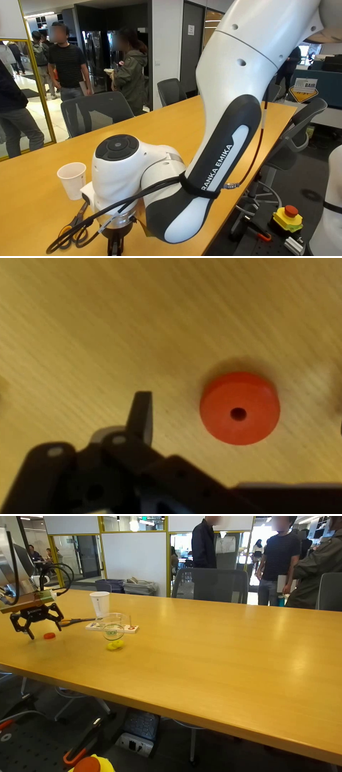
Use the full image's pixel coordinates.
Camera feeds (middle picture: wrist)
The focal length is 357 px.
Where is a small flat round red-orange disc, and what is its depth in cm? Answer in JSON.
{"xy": [240, 401], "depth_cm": 16.3}
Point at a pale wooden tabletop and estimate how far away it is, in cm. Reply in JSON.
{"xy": [170, 285], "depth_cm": 15.4}
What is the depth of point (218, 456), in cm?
19.0
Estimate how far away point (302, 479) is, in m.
0.19
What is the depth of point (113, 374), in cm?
17.8
